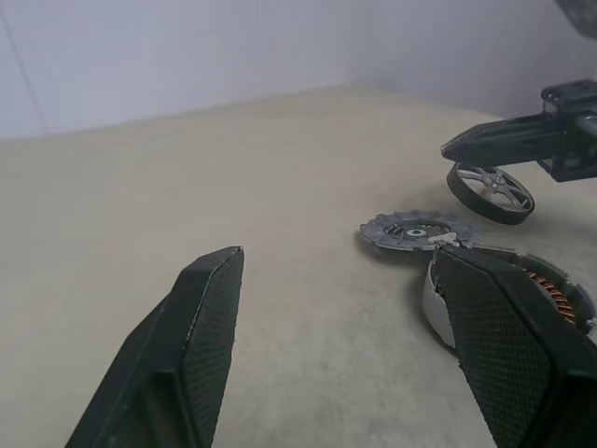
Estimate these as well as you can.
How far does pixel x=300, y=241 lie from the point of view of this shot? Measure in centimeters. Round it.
29 centimetres from the camera.
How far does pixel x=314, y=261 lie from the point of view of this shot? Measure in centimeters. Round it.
27 centimetres from the camera.
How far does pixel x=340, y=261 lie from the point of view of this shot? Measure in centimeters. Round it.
27 centimetres from the camera.
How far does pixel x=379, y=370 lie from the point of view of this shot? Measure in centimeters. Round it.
19 centimetres from the camera.
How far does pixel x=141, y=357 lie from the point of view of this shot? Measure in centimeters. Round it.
6 centimetres from the camera.
